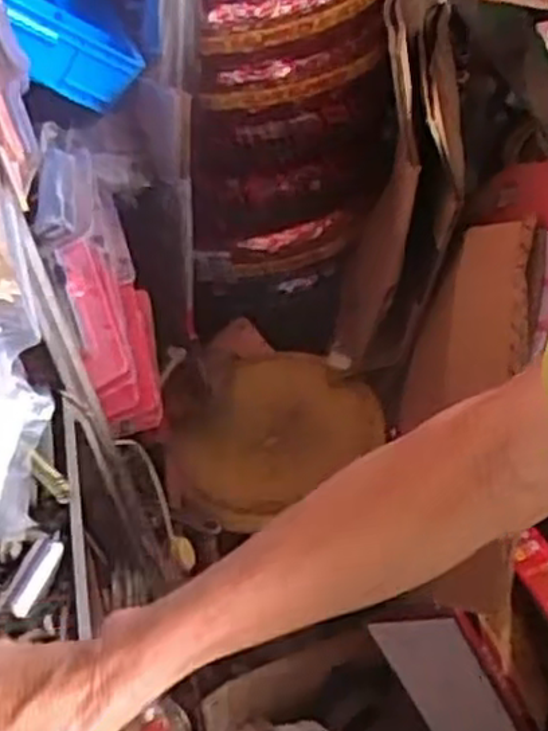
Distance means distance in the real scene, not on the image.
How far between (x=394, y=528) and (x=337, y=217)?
1.090 metres

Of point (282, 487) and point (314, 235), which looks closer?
point (282, 487)

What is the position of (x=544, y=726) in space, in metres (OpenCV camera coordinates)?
(0.340, 0.451, 1.085)

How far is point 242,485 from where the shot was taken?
3.676 feet

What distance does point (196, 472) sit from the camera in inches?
44.03

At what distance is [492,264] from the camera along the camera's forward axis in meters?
1.034

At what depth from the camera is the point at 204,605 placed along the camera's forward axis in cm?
40.0

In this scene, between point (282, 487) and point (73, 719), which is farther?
point (282, 487)

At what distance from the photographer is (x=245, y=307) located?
154.1 cm

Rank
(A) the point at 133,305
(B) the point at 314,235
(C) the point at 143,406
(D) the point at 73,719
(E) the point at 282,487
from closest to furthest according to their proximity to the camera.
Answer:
(D) the point at 73,719 < (C) the point at 143,406 < (A) the point at 133,305 < (E) the point at 282,487 < (B) the point at 314,235

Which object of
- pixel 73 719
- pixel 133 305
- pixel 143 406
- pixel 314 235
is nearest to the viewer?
pixel 73 719

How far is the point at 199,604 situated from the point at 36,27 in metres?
0.857

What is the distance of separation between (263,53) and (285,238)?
12.05 inches

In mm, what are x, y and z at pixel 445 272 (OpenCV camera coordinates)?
(223, -122, 1115)

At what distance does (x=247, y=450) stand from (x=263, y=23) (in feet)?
1.960

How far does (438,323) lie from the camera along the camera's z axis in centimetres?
113.1

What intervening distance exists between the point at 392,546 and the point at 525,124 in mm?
1118

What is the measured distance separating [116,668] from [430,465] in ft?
0.527

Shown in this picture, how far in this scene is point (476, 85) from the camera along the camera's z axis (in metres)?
1.355

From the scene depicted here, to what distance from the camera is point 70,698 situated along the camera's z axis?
0.396m

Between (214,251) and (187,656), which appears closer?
(187,656)

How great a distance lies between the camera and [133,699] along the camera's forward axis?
396 millimetres

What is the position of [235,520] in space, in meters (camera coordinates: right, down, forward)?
(-0.040, 0.178, 1.049)
